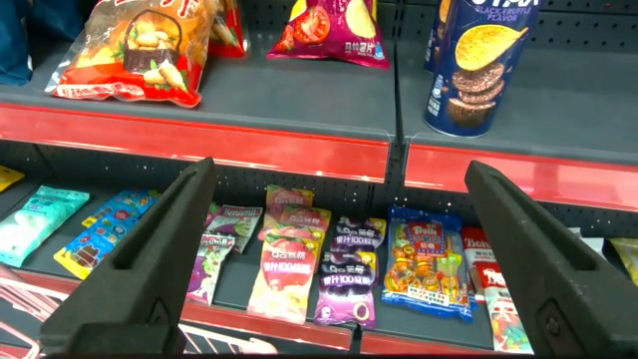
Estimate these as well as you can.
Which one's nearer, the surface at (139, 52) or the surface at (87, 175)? surface at (139, 52)
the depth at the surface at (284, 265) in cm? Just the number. 64.5
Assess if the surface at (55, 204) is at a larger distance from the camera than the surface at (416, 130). yes
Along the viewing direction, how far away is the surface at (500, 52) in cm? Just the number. 25.9
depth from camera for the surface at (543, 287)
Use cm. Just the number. 8.3
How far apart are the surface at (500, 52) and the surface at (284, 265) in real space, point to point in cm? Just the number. 51.2
